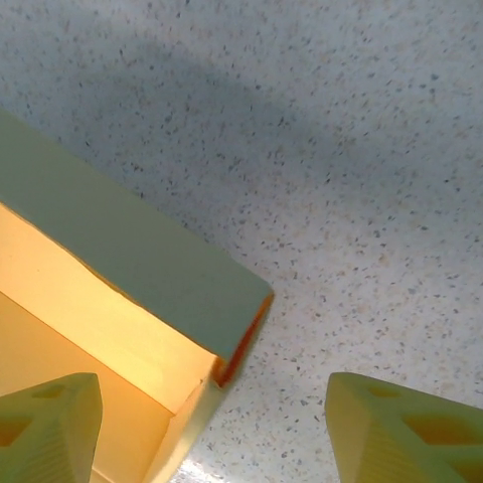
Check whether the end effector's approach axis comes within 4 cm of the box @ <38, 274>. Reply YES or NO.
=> NO
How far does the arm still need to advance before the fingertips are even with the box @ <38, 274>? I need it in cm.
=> Approximately 8.8 cm
